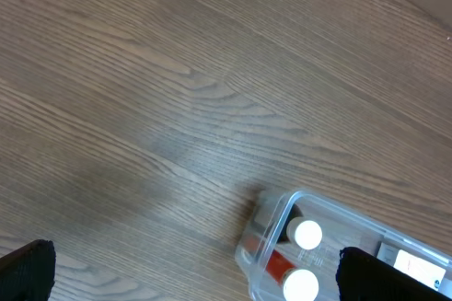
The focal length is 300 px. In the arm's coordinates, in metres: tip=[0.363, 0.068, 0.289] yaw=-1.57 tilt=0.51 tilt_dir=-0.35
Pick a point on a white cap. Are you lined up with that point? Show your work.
White cap: at (299, 283)
Spot straight below the gripper: (151, 182)
Offset right in the picture ≈ 0.130 m
Offset up in the picture ≈ -0.082 m
Picture right, in the arm's axes = (cos(yaw), sin(yaw)) = (cos(-1.57), sin(-1.57)) = (0.001, -1.000)
Picture up, in the arm's axes = (-sin(yaw), cos(yaw)) = (1.000, 0.001)
Move = offset right × picture right + offset up × picture up = 0.130 × (0.001, -1.000) + (-0.082) × (1.000, 0.001) = (-0.082, -0.130) m
Target = tip + move = (0.363, 0.068) + (-0.082, -0.130) = (0.281, -0.062) m
Distance to move = √((-0.082)² + (-0.130)²) = 0.154 m
Lined up (within 0.02 m)? 0.154 ≥ 0.02, so no
